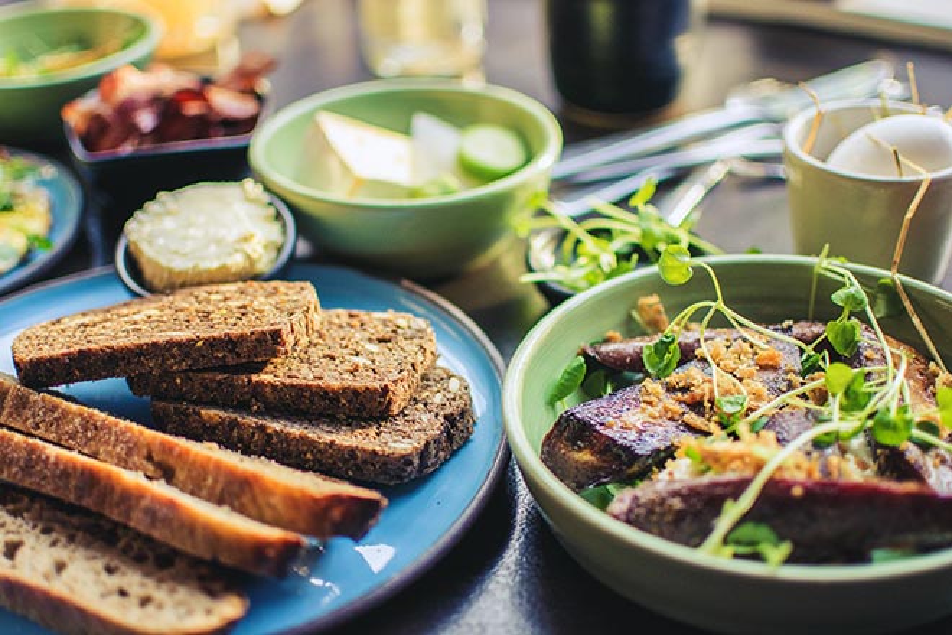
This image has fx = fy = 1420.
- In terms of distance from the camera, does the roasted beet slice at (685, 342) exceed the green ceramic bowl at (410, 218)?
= no
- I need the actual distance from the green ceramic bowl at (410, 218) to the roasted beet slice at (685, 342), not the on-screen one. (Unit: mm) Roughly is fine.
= 136
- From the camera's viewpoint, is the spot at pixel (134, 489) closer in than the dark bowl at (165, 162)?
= yes
